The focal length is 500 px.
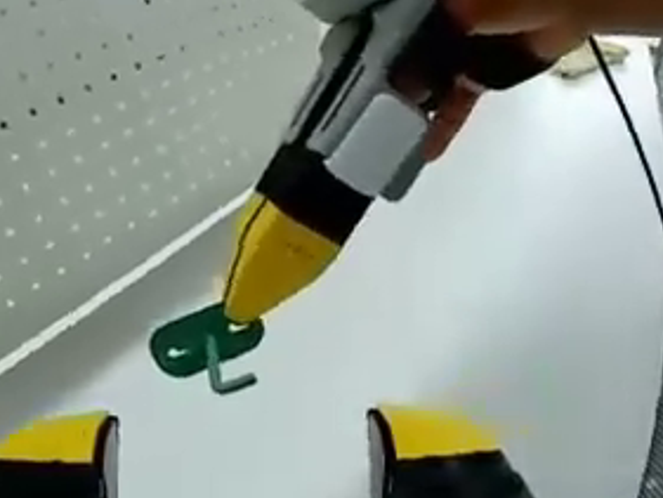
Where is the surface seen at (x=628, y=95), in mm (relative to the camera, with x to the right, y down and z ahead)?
(480, -214, 659)

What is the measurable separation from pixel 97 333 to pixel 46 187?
12.6 centimetres

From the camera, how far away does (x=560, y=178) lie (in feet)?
1.612

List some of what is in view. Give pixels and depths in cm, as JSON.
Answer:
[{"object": "white tabletop", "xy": [506, 289], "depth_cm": 37.1}, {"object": "green hook", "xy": [213, 352], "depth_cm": 18.3}]

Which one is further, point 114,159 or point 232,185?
point 232,185

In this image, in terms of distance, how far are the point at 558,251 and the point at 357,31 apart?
299mm

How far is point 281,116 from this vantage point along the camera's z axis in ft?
1.810

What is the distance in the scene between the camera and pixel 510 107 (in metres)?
0.669

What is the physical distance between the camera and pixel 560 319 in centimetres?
33.5

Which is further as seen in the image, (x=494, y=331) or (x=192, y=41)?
(x=192, y=41)

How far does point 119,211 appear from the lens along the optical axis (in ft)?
1.305

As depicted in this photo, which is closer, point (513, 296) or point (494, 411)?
point (494, 411)

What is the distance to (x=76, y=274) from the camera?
0.376 metres

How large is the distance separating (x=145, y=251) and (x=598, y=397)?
38.8cm

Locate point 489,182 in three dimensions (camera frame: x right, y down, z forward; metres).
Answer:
(0.168, -0.064, 0.505)

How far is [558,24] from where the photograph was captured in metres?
0.172

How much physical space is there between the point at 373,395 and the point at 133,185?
0.264 meters

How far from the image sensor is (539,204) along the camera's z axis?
0.458 meters
